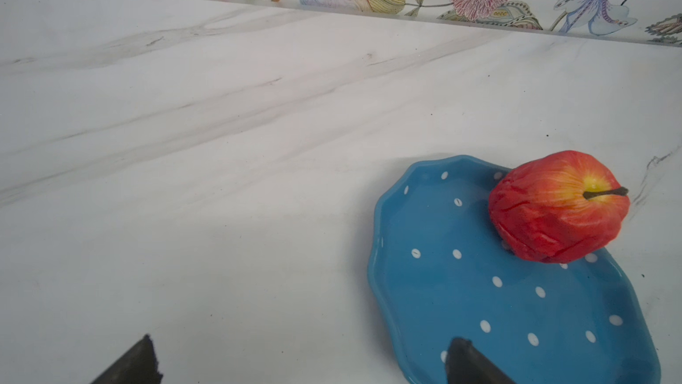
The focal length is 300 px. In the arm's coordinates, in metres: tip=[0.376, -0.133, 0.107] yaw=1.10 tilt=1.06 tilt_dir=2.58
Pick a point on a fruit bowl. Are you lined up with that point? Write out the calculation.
Fruit bowl: at (554, 320)
Going straight down, the gripper lands at: (278, 374)
Error right in the image: about 0.190 m
Error up in the image: about 0.030 m
Image right, in the arm's axes = (cos(yaw), sin(yaw)) = (cos(1.10), sin(1.10)) = (0.454, 0.891)
Image up, in the arm's axes = (-sin(yaw), cos(yaw)) = (-0.891, 0.454)
Move = error right * image right + error up * image up = 0.190 * (0.454, 0.891) + 0.030 * (-0.891, 0.454) = (0.060, 0.183) m
Target = tip + move = (0.376, -0.133) + (0.060, 0.183) = (0.436, 0.050) m
Length of the move = sqrt(0.060^2 + 0.183^2) = 0.193 m
Lined up (within 0.02 m)? 0.193 >= 0.02, so no
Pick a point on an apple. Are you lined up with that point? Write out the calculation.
Apple: at (558, 203)
Going straight down, the gripper lands at: (278, 374)
Error right in the image: about 0.160 m
Error up in the image: about 0.080 m
Image right, in the arm's axes = (cos(yaw), sin(yaw)) = (cos(1.10), sin(1.10)) = (0.454, 0.891)
Image up, in the arm's axes = (-sin(yaw), cos(yaw)) = (-0.891, 0.454)
Move = error right * image right + error up * image up = 0.160 * (0.454, 0.891) + 0.080 * (-0.891, 0.454) = (0.001, 0.179) m
Target = tip + move = (0.376, -0.133) + (0.001, 0.179) = (0.377, 0.046) m
Length of the move = sqrt(0.001^2 + 0.179^2) = 0.179 m
Lined up (within 0.02 m)? 0.179 >= 0.02, so no
